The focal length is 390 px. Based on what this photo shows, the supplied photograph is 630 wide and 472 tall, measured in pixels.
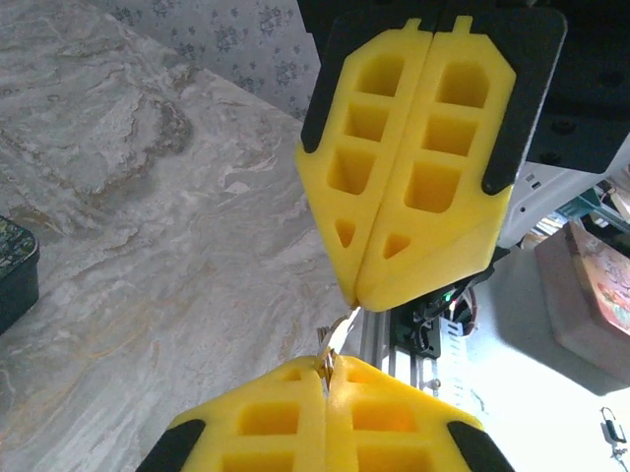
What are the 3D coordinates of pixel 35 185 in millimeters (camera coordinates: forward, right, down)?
(372, -276, -50)

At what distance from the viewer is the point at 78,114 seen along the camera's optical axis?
45.0 cm

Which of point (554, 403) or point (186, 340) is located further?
point (554, 403)

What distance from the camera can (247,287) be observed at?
0.414 metres

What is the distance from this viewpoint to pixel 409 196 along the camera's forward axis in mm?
87

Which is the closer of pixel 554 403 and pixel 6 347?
pixel 6 347

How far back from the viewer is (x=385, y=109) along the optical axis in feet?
0.288

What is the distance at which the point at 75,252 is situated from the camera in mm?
351

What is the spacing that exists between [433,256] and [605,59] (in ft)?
0.239

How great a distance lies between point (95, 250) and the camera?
36.1 centimetres

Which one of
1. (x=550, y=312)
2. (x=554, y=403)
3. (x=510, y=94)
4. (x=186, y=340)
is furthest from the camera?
(x=550, y=312)

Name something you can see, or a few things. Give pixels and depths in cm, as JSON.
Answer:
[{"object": "dark speckled block", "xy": [15, 270], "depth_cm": 25.2}]

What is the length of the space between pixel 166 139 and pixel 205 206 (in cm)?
11.5

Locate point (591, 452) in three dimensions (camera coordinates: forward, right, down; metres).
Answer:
(0.505, 0.359, 0.286)

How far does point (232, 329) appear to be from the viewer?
1.238ft

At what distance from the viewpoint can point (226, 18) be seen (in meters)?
0.638

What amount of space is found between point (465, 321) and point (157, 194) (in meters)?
0.440

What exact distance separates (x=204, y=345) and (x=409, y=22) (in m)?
0.331
